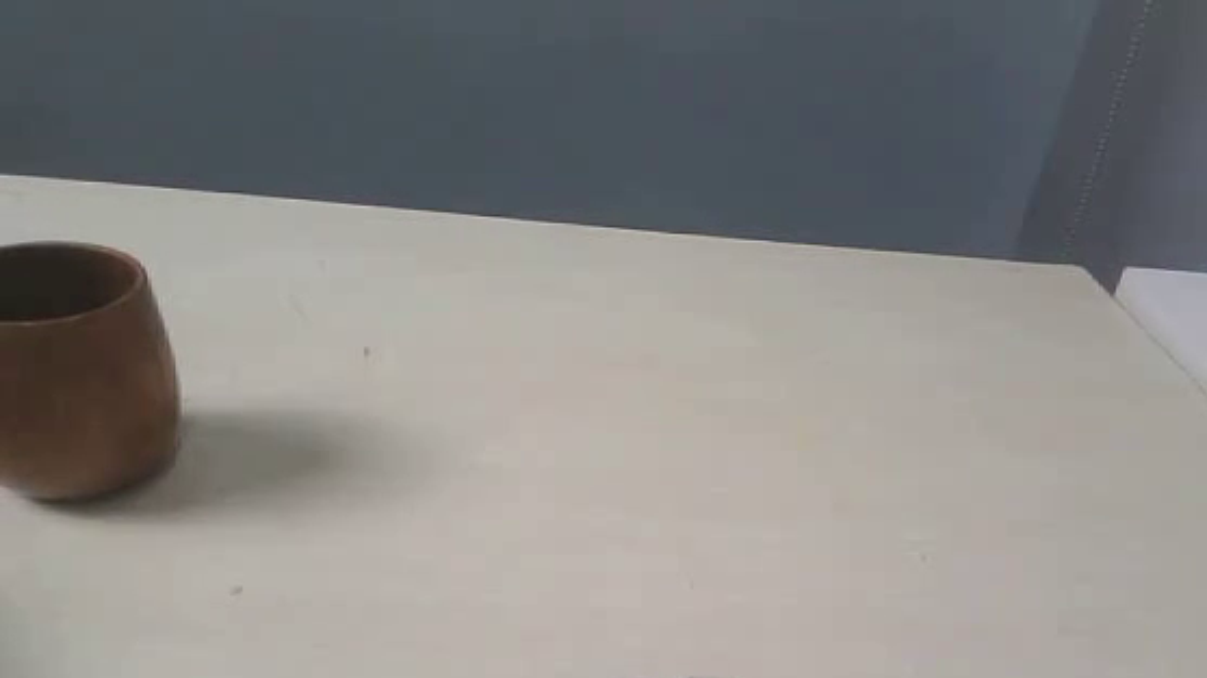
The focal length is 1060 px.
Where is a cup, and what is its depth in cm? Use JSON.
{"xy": [89, 380], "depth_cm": 36.1}
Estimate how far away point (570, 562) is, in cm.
40.3
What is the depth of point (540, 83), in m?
0.844
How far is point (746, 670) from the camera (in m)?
0.368
